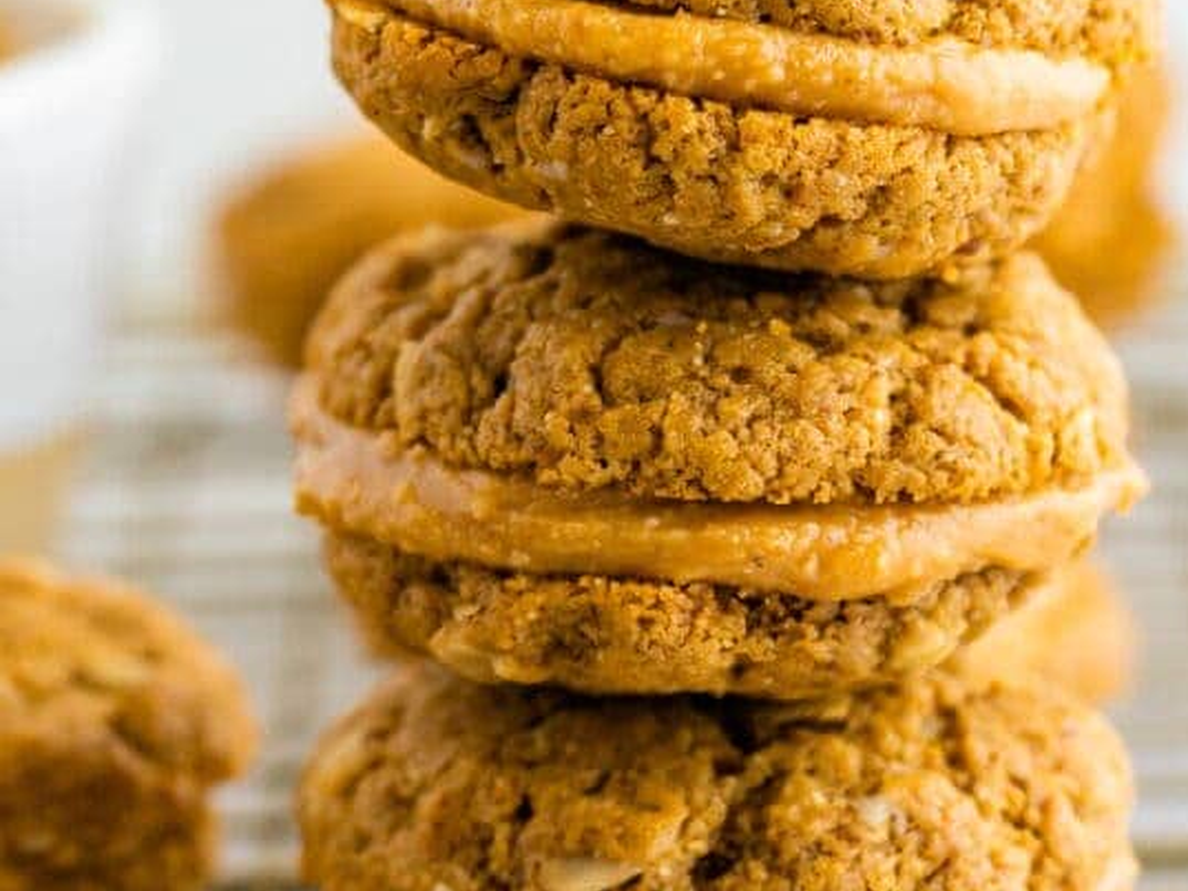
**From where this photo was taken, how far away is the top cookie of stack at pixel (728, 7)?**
331 millimeters

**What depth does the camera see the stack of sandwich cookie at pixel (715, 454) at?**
344 millimeters

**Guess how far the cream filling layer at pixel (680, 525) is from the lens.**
346 millimeters

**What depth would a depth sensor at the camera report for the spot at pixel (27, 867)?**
387 millimeters

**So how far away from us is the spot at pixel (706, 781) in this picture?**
362 millimeters

